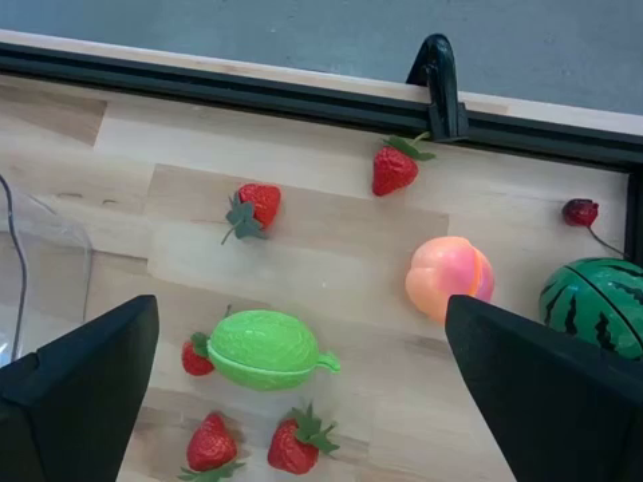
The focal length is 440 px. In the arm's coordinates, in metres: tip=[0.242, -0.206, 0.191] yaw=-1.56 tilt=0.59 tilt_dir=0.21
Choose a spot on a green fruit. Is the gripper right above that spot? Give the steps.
Green fruit: pixel (263, 351)
Going straight down, the gripper lands at: (327, 328)
Gap right in the picture ≈ -0.038 m
Gap up in the picture ≈ -0.015 m
Picture right, in the arm's axes = (cos(yaw), sin(yaw)) = (cos(-1.56), sin(-1.56)) = (0.011, -1.000)
Picture up, in the arm's axes = (-sin(yaw), cos(yaw)) = (1.000, 0.011)
Move = gap right × picture right + gap up × picture up = -0.038 × (0.011, -1.000) + (-0.015) × (1.000, 0.011) = (-0.015, 0.038) m
Goal = tip + move = (0.242, -0.206) + (-0.015, 0.038) = (0.227, -0.168) m
Distance to move = √((-0.015)² + 0.038²) = 0.041 m
Lined up (within 0.02 m)? 0.041 ≥ 0.02, so no
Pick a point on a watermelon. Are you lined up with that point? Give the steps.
Watermelon: pixel (606, 307)
Going straight down, the gripper lands at: (327, 328)
Gap right in the picture ≈ 0.152 m
Gap up in the picture ≈ 0.010 m
Picture right, in the arm's axes = (cos(yaw), sin(yaw)) = (cos(-1.56), sin(-1.56)) = (0.011, -1.000)
Picture up, in the arm's axes = (-sin(yaw), cos(yaw)) = (1.000, 0.011)
Move = gap right × picture right + gap up × picture up = 0.152 × (0.011, -1.000) + 0.010 × (1.000, 0.011) = (0.012, -0.152) m
Goal = tip + move = (0.242, -0.206) + (0.012, -0.152) = (0.254, -0.358) m
Distance to move = √(0.012² + (-0.152)²) = 0.152 m
Lined up (within 0.02 m)? 0.152 ≥ 0.02, so no
